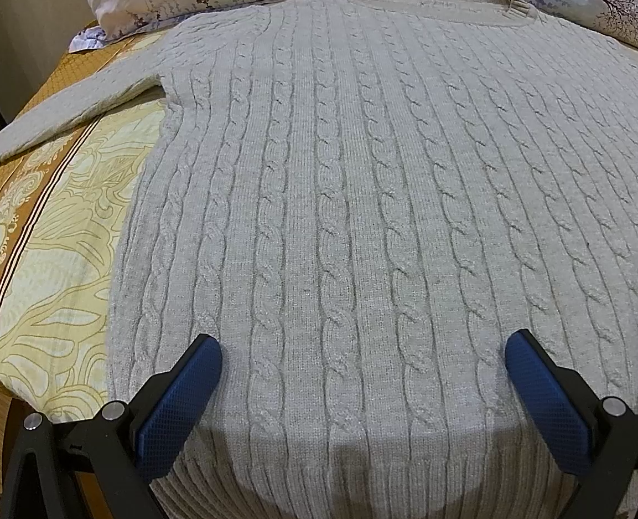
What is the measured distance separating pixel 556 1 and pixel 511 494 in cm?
45.8

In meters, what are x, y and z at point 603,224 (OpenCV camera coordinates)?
(0.132, -0.015, 0.119)

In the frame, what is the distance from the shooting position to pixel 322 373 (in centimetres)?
10.6

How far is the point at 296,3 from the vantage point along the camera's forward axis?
278mm

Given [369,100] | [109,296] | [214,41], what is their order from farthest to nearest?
[214,41] → [369,100] → [109,296]

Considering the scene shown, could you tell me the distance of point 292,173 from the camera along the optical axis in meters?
0.149

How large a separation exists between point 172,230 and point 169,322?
0.135 ft

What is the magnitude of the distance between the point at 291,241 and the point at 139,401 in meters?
0.080

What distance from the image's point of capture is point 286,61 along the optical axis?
20.4 cm

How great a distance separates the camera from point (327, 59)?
0.203 metres

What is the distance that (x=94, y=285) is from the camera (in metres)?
0.137

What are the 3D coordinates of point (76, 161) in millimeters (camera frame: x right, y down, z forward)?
(-179, -67, 196)

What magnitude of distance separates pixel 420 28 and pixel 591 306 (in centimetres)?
25.3

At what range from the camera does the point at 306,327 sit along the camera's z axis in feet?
0.373

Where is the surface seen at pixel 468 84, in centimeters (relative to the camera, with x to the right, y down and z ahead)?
(9.1, -11.0, 18.0)

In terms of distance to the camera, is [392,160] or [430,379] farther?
[392,160]

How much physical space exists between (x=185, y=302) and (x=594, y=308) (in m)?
0.158

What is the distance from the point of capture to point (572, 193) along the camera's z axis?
130 millimetres

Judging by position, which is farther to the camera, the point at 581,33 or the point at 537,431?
the point at 581,33

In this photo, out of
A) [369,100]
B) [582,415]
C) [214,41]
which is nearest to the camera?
[582,415]

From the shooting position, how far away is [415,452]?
0.090 m

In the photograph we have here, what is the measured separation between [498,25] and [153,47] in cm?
33.3

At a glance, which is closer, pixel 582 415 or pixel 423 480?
pixel 582 415
